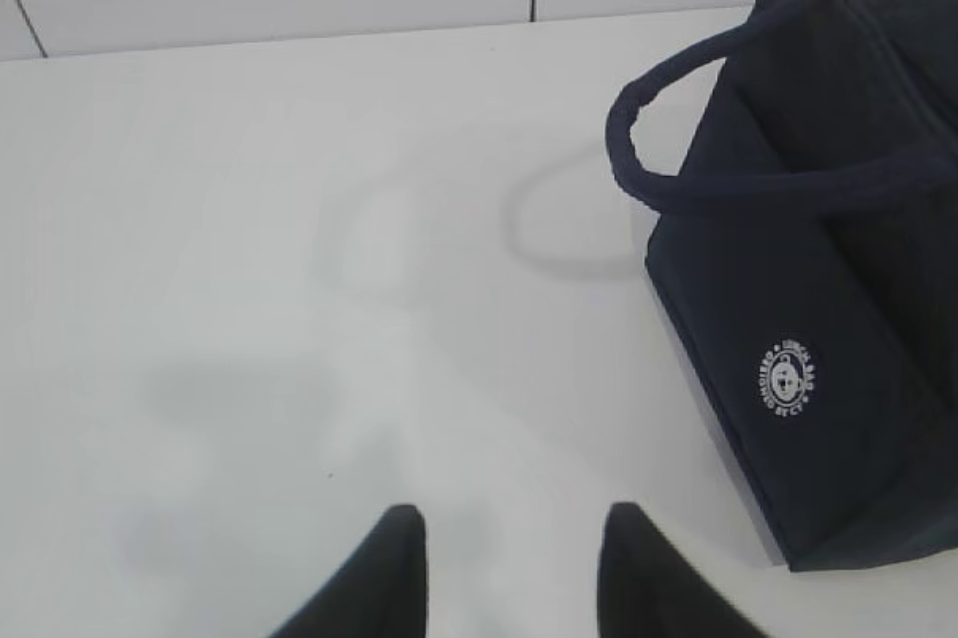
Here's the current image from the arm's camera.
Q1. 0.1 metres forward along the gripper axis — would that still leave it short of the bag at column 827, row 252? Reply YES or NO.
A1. YES.

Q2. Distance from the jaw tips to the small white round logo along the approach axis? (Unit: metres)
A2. Around 0.216 metres to go.

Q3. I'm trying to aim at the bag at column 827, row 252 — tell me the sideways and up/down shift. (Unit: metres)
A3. About 0.123 metres to the right and 0.004 metres up.

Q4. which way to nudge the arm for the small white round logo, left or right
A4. I'd say right.

